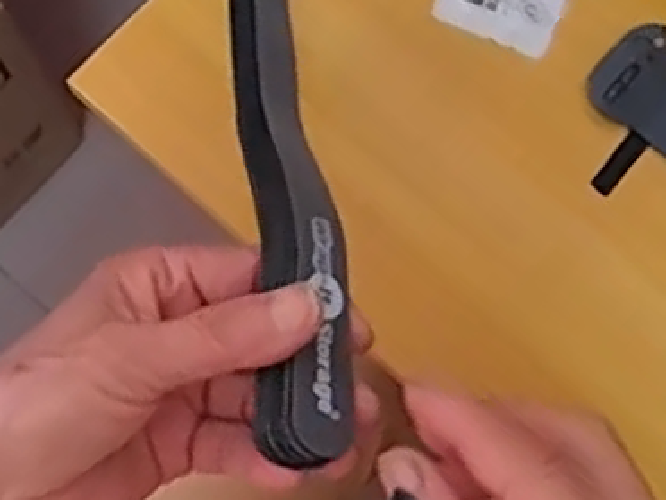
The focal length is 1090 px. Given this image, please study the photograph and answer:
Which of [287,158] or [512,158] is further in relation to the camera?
[512,158]

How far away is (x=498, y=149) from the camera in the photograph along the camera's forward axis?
439 mm

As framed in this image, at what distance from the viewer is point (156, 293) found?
312mm

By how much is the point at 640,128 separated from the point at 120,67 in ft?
0.688

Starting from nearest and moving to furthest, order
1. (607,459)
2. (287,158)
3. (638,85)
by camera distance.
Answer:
(607,459) → (287,158) → (638,85)

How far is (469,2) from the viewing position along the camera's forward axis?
44.0cm

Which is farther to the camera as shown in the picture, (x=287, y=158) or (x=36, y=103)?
(x=36, y=103)

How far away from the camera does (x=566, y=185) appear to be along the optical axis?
0.433m

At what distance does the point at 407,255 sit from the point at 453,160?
0.043m

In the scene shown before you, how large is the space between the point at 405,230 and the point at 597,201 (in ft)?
0.253

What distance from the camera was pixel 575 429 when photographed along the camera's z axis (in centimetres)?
28.2

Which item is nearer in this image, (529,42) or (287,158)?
(287,158)

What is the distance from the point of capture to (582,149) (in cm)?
43.1

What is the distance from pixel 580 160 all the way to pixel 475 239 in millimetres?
52

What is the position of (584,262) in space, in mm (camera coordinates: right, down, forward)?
(102, 5, 445)

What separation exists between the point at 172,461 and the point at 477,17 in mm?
220

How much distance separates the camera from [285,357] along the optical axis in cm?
28.8

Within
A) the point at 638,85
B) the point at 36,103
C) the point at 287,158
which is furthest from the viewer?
the point at 36,103

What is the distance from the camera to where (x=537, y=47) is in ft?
1.436

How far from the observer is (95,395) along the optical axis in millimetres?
279

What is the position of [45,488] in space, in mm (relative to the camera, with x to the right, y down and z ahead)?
(-75, 62, 288)

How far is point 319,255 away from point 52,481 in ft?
0.303

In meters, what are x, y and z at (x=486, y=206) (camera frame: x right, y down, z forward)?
(0.062, -0.017, 0.441)
